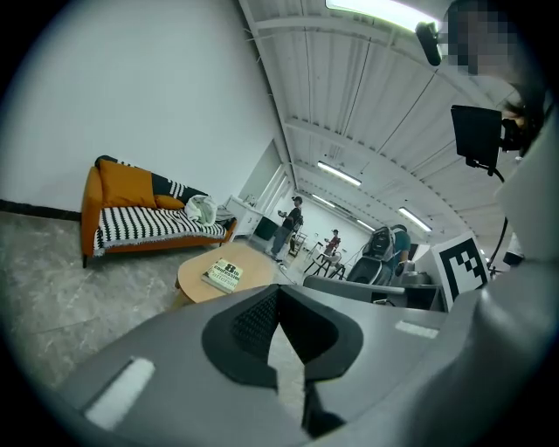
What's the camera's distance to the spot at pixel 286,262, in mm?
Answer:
3259 millimeters.
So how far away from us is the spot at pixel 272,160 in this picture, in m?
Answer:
3.445 meters.
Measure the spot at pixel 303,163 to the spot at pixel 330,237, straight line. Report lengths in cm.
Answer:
292.7 centimeters.
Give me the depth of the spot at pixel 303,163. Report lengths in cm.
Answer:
412.2 centimeters.
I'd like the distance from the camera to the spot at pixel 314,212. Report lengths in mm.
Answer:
5070 millimeters.
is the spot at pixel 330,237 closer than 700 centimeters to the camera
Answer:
Yes.
